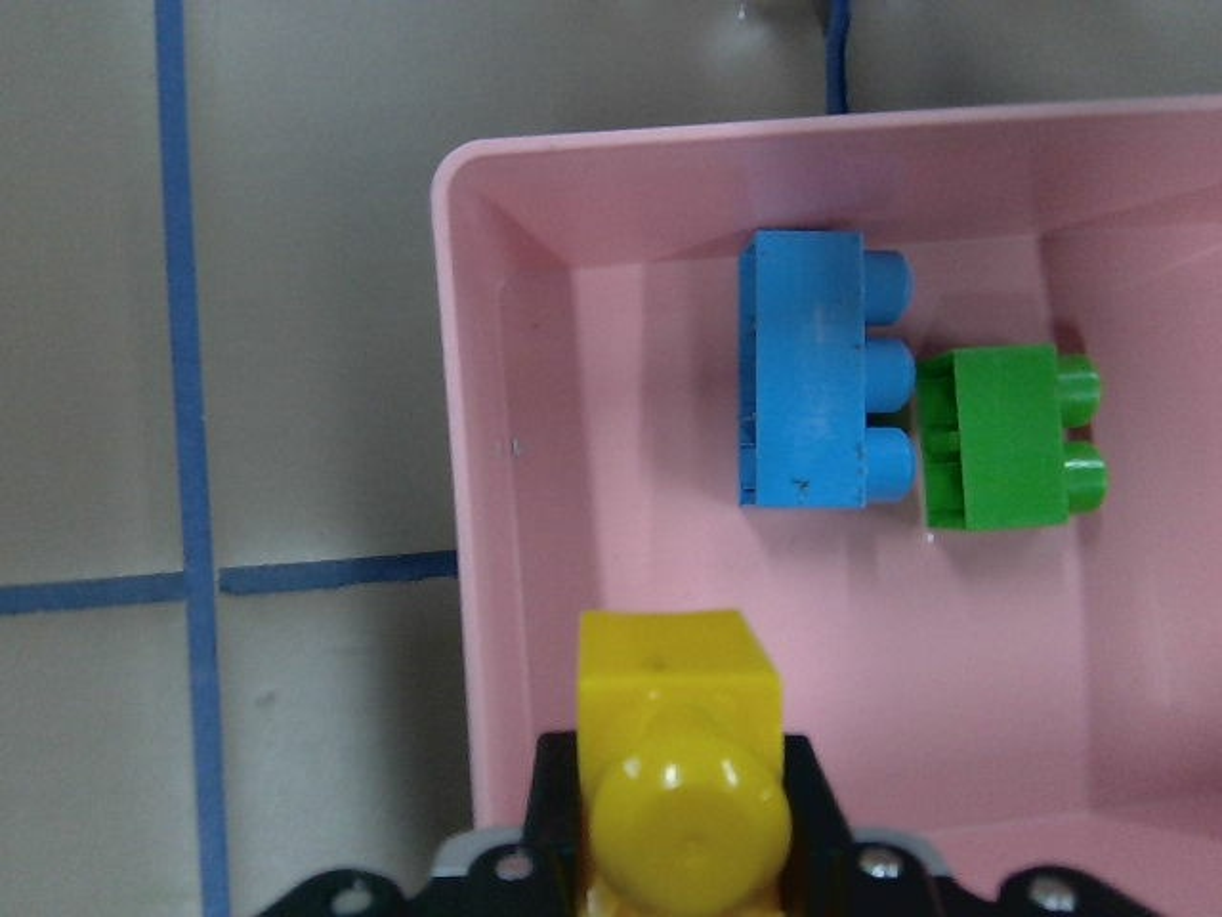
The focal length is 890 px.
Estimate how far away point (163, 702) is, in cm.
31.9
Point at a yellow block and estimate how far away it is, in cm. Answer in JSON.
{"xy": [680, 744], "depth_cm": 12.6}
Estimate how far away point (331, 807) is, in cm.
32.2
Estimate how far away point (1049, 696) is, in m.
0.34
